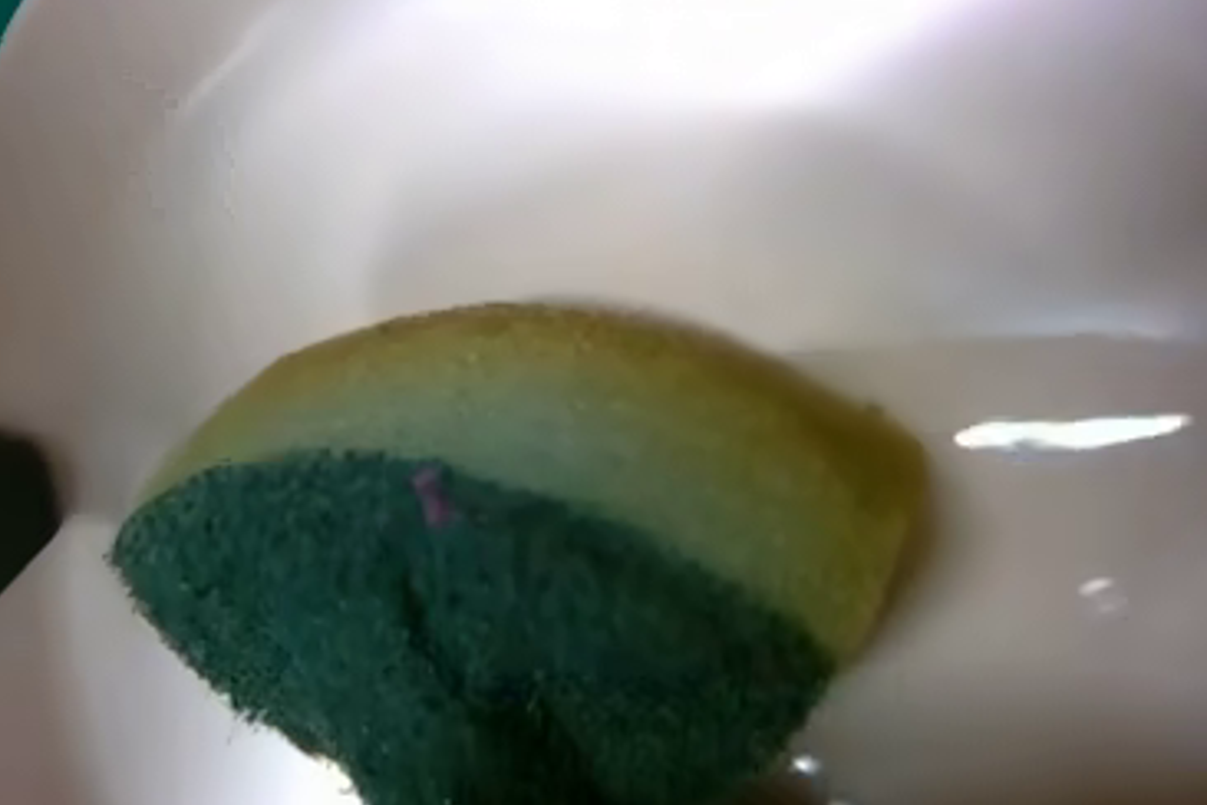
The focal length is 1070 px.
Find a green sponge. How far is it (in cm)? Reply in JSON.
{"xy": [512, 542], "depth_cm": 7.1}
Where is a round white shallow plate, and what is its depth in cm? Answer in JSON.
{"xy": [1040, 120], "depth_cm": 7.0}
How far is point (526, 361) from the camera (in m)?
0.083
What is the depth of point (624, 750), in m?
0.073
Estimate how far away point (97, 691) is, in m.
0.149
